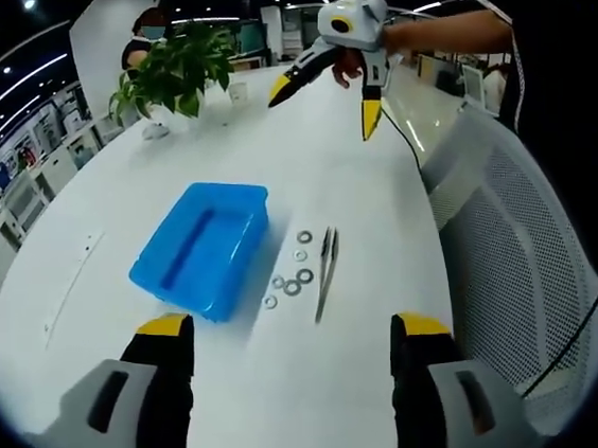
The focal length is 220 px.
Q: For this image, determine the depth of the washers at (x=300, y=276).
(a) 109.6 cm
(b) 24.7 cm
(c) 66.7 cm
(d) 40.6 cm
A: b
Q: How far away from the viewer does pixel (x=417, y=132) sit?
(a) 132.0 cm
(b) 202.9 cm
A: b
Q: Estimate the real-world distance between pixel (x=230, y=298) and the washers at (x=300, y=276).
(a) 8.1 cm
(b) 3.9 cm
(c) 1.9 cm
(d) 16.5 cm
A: a
